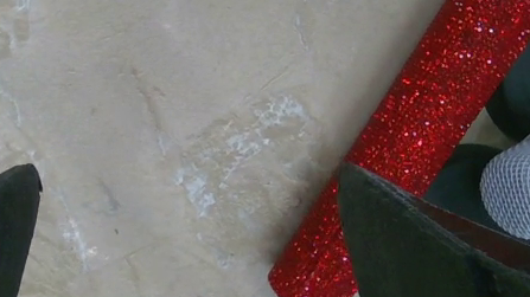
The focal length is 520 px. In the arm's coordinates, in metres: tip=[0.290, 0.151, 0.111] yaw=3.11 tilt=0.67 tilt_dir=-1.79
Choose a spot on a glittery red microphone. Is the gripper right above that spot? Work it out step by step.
Glittery red microphone: pixel (436, 107)
Where the gripper would land: (155, 135)
Error right in the image ≈ 0.121 m
Error up in the image ≈ 0.017 m
Image right, in the arm's axes = (cos(yaw), sin(yaw)) = (cos(3.11), sin(3.11)) = (-1.000, 0.032)
Image up, in the arm's axes = (-sin(yaw), cos(yaw)) = (-0.032, -1.000)
Move = error right × image right + error up × image up = 0.121 × (-1.000, 0.032) + 0.017 × (-0.032, -1.000) = (-0.122, -0.013) m
Target = tip + move = (0.290, 0.151) + (-0.122, -0.013) = (0.168, 0.138) m
Length of the move = √((-0.122)² + (-0.013)²) = 0.123 m
Lined up (within 0.02 m)? 0.123 ≥ 0.02, so no
